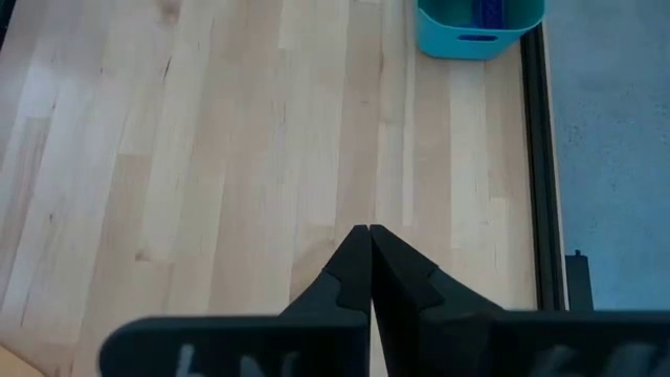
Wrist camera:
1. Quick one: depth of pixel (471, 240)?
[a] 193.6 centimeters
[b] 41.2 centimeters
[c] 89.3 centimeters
[b]
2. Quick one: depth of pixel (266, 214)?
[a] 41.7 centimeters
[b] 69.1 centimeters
[a]
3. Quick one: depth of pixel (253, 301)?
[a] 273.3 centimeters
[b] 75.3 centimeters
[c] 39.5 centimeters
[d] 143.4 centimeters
[c]
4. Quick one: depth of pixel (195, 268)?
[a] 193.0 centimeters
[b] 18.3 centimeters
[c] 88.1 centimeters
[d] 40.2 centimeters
[d]
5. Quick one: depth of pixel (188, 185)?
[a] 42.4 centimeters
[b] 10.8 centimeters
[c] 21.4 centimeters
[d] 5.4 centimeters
[a]
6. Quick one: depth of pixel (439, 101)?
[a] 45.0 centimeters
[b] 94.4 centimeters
[a]
